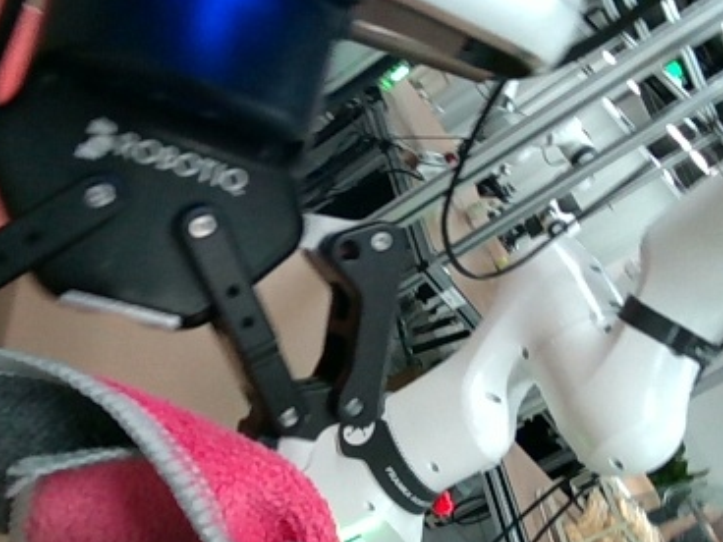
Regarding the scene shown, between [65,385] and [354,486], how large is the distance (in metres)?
0.587

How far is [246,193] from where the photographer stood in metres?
0.223

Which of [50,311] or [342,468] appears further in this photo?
[342,468]

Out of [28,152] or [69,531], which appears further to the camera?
[28,152]

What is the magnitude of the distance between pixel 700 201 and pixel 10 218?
614mm

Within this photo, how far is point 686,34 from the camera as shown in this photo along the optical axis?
123.2cm

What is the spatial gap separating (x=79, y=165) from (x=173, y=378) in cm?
55.8

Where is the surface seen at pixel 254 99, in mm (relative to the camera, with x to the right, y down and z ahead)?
(-29, -47, 213)

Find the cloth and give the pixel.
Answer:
(185, 511)

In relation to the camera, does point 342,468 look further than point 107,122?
Yes

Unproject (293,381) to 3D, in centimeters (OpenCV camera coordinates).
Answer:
(-2.1, 3.5, 24.0)

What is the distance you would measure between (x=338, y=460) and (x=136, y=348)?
224 millimetres

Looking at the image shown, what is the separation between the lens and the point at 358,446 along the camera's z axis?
0.738 meters

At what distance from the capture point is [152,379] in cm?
70.8

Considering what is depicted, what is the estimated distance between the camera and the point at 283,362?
23.6cm

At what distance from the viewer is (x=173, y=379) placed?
740mm

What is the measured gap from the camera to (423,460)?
724 mm

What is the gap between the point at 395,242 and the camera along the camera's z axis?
25.9 centimetres
